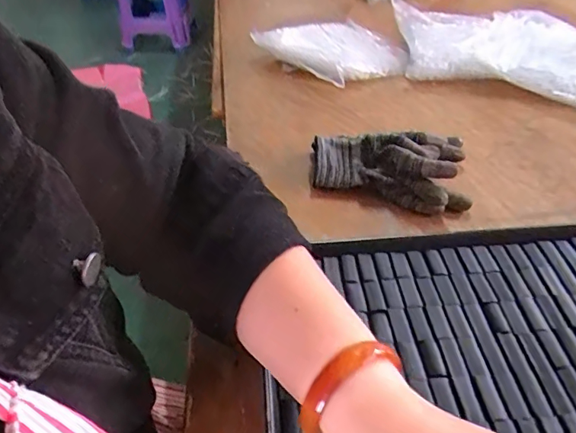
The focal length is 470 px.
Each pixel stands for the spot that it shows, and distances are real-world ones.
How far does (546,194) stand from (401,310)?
0.253m

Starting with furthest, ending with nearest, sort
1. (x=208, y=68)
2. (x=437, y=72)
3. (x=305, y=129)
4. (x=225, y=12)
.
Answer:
(x=208, y=68)
(x=225, y=12)
(x=437, y=72)
(x=305, y=129)

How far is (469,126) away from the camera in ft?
2.128

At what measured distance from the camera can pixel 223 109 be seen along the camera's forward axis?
672 millimetres

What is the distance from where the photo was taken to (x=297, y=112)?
67.3 cm

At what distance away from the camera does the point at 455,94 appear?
0.715 m

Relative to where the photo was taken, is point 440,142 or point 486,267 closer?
point 486,267

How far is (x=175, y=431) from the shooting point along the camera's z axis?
42.9cm

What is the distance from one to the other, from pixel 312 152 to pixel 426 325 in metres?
0.276

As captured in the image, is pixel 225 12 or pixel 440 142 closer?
pixel 440 142

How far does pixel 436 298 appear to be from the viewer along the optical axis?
384mm

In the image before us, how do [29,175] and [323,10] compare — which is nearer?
[29,175]

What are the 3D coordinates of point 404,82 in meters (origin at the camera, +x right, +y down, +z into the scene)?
(0.182, -0.208, 0.737)

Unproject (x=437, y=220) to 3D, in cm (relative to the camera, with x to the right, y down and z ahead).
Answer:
(15.5, 0.4, 49.1)

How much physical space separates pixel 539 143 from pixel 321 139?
11.98 inches

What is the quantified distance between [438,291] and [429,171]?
14.5 cm

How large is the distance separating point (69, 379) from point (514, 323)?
310mm

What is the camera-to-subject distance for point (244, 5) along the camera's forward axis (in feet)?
3.457

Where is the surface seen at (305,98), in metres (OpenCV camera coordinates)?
(0.026, -0.173, 0.697)

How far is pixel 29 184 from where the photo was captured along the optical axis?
0.680 ft

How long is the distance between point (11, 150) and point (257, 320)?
152mm

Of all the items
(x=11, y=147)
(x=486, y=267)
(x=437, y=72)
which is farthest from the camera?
(x=437, y=72)

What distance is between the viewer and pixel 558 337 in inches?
14.10
